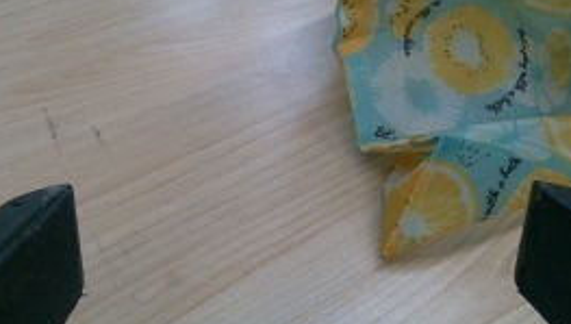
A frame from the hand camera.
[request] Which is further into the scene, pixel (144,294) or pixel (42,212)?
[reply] pixel (144,294)
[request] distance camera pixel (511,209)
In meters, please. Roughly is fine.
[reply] 0.20
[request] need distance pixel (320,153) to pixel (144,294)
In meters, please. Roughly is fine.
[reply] 0.11
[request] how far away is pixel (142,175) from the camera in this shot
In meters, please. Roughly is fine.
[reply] 0.23
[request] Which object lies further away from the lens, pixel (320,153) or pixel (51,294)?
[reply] pixel (320,153)
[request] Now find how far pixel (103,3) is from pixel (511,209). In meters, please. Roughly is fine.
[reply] 0.30
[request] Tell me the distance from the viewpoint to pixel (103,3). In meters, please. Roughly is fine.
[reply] 0.34
